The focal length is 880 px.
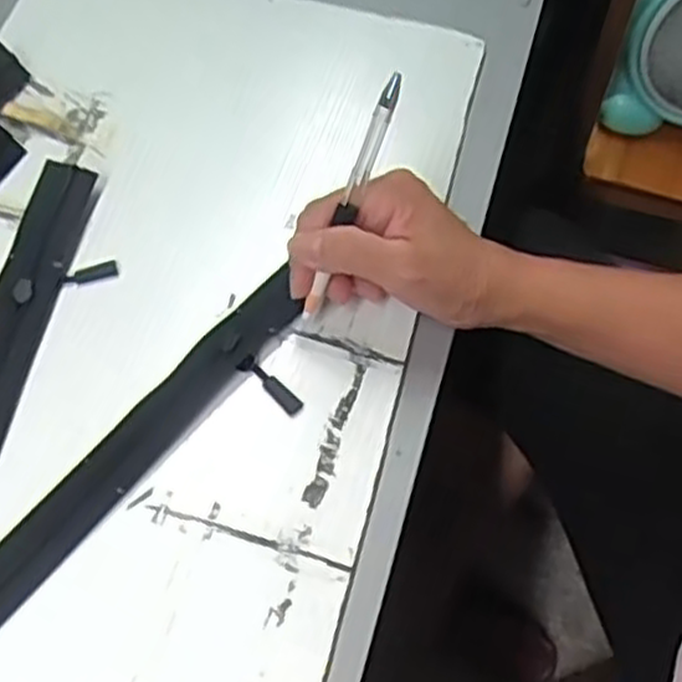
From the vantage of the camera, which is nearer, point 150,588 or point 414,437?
point 150,588

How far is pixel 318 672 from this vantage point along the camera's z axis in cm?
40.7

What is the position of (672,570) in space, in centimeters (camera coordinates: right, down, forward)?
(21.7, 15.0, 58.1)

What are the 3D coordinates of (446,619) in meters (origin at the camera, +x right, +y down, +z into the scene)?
(0.129, 0.341, 1.087)

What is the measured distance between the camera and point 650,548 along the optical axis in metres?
0.576

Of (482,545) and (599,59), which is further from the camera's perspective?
(482,545)

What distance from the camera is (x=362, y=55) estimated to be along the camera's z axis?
1.910 feet

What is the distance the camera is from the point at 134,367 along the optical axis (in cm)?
47.9

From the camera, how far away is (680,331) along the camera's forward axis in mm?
455

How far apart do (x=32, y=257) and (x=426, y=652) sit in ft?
2.552

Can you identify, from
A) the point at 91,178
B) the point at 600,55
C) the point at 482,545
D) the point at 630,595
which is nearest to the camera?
the point at 91,178

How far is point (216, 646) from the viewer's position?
1.343 feet

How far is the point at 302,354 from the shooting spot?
47.6cm

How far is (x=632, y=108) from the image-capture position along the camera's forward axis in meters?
0.908

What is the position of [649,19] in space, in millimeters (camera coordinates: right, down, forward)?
(292, -305, 825)

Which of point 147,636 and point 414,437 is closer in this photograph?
point 147,636

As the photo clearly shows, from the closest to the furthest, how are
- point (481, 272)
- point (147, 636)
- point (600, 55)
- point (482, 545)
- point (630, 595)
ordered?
1. point (147, 636)
2. point (481, 272)
3. point (630, 595)
4. point (600, 55)
5. point (482, 545)

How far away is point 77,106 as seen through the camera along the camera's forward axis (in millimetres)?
545

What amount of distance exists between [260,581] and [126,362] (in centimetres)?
14.3

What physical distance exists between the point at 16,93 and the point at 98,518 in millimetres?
281

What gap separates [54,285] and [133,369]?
0.065 m

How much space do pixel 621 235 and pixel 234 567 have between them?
28.96 inches

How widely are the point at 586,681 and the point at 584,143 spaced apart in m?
0.550
